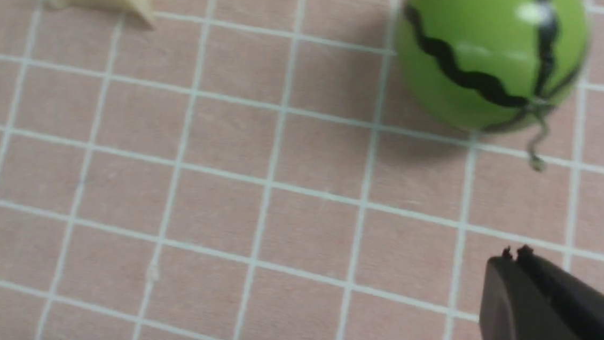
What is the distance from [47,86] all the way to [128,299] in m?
0.125

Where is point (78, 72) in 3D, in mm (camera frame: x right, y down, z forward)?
(-121, -53, 272)

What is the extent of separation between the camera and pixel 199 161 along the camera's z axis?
253mm

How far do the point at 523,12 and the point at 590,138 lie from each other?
94mm

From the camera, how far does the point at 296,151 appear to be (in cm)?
24.7

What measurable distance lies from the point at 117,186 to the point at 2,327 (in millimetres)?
91

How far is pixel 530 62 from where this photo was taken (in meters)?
0.172

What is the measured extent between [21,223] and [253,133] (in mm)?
131

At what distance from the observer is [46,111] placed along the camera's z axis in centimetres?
27.0

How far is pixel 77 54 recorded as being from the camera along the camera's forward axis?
0.897 feet

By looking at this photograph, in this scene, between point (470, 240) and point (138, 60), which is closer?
point (470, 240)

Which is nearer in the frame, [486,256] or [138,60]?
[486,256]

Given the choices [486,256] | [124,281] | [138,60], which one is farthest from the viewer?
[138,60]

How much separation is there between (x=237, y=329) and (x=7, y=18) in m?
0.217

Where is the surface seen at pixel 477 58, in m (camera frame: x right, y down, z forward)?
(0.063, -0.040, 0.174)

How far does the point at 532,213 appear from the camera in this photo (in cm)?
22.6

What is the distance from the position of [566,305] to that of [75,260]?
23.5 cm

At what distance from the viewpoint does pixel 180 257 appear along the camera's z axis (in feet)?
0.807

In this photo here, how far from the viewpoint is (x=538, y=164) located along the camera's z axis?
0.228m

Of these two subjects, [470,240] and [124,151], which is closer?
[470,240]

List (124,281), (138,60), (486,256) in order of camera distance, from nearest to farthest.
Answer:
(486,256), (124,281), (138,60)

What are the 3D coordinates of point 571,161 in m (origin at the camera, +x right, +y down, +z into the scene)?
(0.129, -0.004, 0.228)

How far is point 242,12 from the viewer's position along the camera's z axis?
0.265 meters
